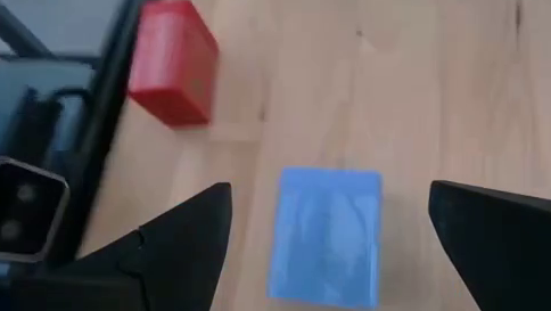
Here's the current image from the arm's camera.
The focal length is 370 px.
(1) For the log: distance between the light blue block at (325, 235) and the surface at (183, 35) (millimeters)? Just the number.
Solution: 120
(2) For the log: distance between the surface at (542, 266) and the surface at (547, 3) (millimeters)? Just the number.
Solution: 193
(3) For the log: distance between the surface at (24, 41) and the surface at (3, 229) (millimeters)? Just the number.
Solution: 166
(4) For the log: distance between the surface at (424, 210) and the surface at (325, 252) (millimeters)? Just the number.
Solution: 56
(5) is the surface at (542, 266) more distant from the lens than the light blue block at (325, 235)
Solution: No.
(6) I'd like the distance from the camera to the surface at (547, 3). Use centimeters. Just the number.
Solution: 18.9
